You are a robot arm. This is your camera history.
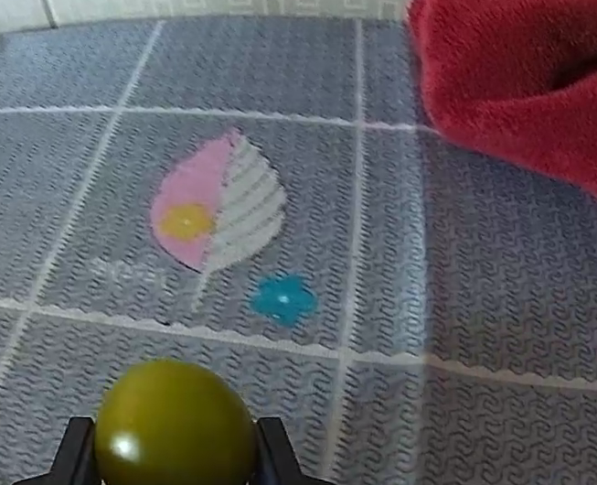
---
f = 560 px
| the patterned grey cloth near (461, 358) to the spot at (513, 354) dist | 1.8 cm |
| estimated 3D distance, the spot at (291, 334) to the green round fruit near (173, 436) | 7.5 cm |
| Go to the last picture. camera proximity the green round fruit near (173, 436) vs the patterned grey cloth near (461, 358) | The green round fruit |
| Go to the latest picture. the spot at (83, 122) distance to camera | 23.1 cm |
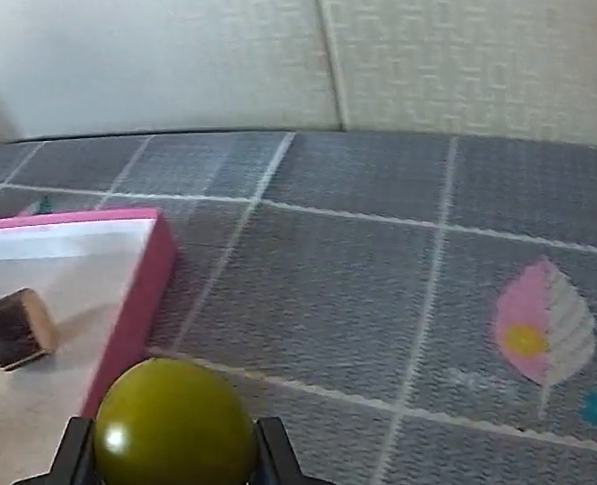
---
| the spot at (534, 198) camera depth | 28.2 cm |
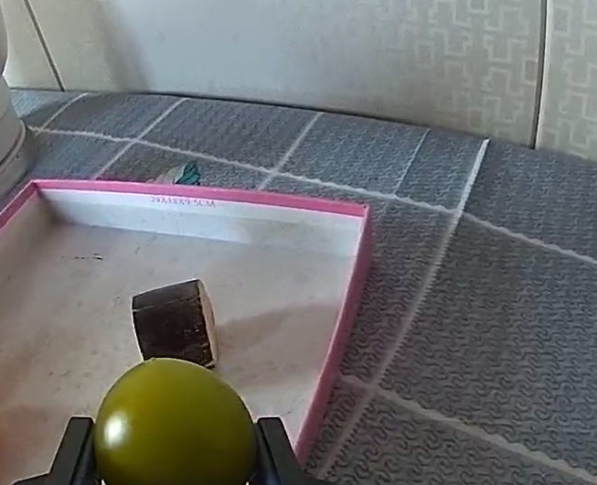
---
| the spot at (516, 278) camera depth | 23.6 cm |
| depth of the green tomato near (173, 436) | 9.5 cm |
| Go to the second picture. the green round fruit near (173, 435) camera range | 9.4 cm |
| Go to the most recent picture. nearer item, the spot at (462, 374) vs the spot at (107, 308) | The spot at (462, 374) |
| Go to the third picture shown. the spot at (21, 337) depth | 23.8 cm |
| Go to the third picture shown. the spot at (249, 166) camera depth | 31.7 cm |
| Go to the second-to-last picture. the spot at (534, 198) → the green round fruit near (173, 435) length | 24.7 cm |
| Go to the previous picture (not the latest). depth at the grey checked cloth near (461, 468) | 18.6 cm |
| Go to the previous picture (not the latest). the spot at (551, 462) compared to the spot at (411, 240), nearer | The spot at (551, 462) |
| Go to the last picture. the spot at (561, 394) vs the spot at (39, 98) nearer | The spot at (561, 394) |
